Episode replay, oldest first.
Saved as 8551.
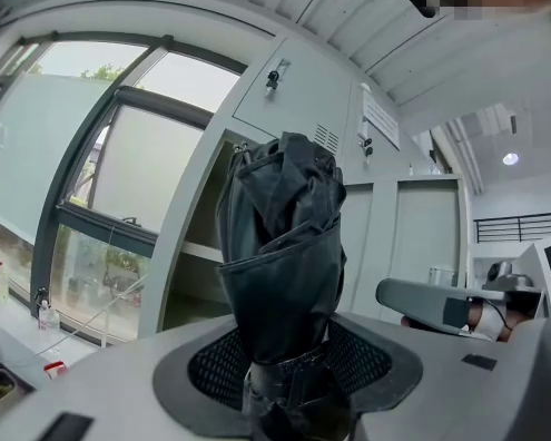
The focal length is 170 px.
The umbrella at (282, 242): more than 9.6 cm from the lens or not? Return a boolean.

False

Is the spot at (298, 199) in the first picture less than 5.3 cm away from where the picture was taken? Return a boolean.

False

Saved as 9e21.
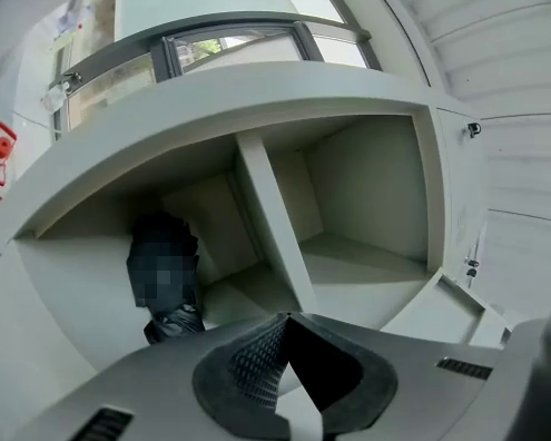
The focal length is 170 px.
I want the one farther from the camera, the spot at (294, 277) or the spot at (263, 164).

The spot at (294, 277)

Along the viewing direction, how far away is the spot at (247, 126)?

Around 11 cm

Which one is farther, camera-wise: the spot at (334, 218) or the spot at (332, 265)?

The spot at (334, 218)

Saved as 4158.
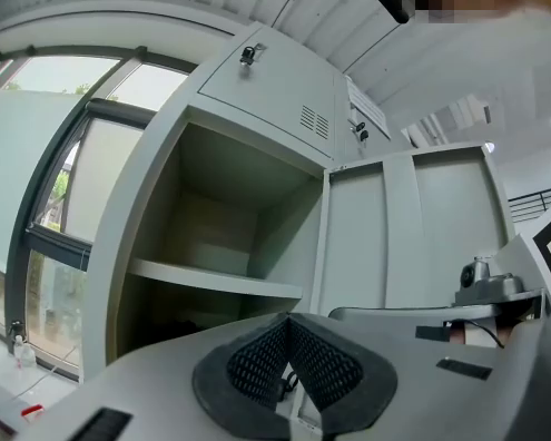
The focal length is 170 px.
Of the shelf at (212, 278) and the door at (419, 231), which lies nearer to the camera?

The door

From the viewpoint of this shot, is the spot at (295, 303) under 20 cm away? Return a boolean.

False

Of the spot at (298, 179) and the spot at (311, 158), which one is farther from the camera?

The spot at (298, 179)

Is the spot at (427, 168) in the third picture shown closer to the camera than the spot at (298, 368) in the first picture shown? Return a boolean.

False

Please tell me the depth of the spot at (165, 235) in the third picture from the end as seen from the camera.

Around 23 cm

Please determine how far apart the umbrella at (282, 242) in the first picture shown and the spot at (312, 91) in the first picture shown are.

Around 48 cm

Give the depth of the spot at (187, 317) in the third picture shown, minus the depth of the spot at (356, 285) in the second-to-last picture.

19 cm

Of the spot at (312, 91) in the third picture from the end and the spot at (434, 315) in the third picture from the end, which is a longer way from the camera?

The spot at (312, 91) in the third picture from the end

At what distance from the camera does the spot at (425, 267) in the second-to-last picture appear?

Around 23 cm

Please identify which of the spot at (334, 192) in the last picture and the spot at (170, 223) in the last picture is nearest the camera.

The spot at (334, 192) in the last picture

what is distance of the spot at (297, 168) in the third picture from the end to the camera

Around 8 cm

